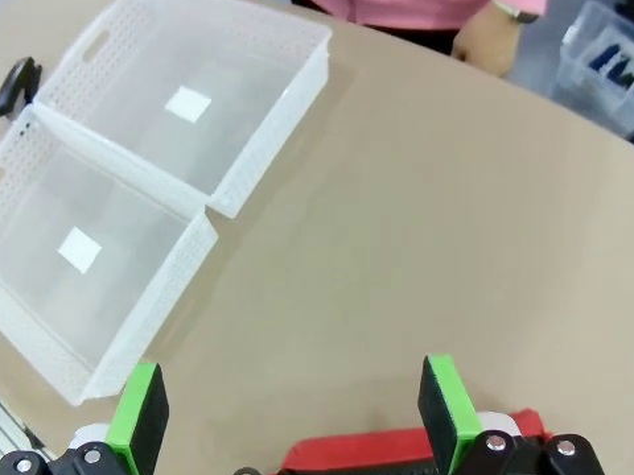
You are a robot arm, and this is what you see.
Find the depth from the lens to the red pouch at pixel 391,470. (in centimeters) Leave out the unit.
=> 28.9
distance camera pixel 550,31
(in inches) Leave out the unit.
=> 61.6
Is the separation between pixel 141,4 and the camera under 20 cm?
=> no
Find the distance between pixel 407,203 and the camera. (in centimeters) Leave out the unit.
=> 45.5
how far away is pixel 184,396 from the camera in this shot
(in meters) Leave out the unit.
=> 0.424
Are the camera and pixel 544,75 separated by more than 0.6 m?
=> yes
